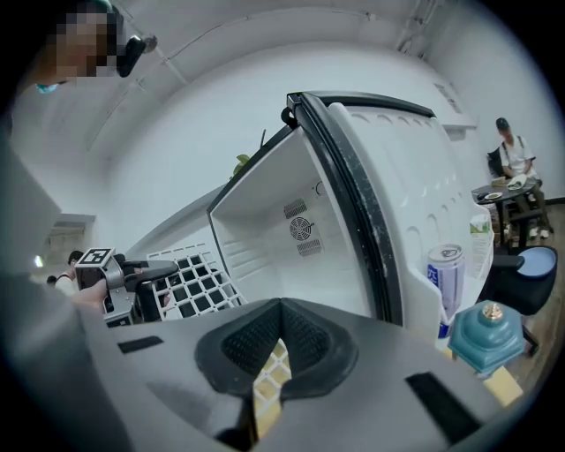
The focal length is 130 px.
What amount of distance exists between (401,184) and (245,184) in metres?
0.302

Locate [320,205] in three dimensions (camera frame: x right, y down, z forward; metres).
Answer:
(0.117, -0.081, 0.396)

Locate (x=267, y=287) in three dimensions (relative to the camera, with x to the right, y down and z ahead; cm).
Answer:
(-5.9, 21.0, 48.1)

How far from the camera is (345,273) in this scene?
0.382 metres

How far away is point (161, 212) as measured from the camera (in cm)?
82.7

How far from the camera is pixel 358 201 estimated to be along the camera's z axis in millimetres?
125

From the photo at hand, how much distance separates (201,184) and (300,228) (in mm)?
759

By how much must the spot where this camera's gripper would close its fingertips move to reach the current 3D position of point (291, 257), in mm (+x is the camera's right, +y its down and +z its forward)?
(41, 43, 390)

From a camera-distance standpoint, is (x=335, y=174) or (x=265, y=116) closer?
(x=335, y=174)

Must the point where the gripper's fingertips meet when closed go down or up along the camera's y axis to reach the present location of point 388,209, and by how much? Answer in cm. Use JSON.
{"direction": "up", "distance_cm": 7.6}

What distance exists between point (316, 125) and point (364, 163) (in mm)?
71

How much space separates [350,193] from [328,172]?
0.036 m

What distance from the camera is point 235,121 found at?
2.544 feet

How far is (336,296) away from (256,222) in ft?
1.319

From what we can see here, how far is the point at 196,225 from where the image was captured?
3.114 ft

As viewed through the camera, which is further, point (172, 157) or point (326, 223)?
point (172, 157)

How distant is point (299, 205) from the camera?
440mm

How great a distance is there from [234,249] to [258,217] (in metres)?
0.169

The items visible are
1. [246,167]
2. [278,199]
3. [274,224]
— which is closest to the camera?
[246,167]

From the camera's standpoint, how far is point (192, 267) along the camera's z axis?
0.787 feet

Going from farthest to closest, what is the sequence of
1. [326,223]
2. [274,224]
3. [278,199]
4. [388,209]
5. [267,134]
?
[267,134] → [274,224] → [278,199] → [326,223] → [388,209]

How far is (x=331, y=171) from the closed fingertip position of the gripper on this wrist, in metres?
0.137

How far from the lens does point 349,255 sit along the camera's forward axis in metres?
0.369

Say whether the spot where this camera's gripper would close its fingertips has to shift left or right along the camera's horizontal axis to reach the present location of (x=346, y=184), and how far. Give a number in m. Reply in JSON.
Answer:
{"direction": "right", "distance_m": 0.074}

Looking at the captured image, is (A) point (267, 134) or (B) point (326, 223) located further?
(A) point (267, 134)

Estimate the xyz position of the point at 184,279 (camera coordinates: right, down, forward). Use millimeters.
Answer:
(-192, 93, 217)

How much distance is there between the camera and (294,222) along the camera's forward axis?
0.456 meters
